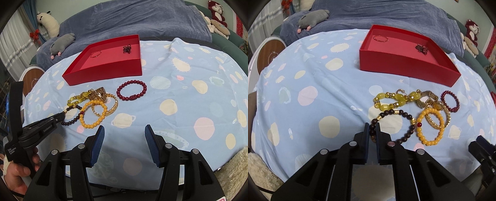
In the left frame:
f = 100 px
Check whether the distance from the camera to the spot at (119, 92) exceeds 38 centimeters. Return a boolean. false
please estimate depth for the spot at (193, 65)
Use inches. 8.6 inches
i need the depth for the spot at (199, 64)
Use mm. 219 millimeters
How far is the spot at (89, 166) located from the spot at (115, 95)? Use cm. 16.6 centimeters
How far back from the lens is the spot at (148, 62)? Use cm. 26.2 centimeters
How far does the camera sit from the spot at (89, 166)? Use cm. 6.3 centimeters
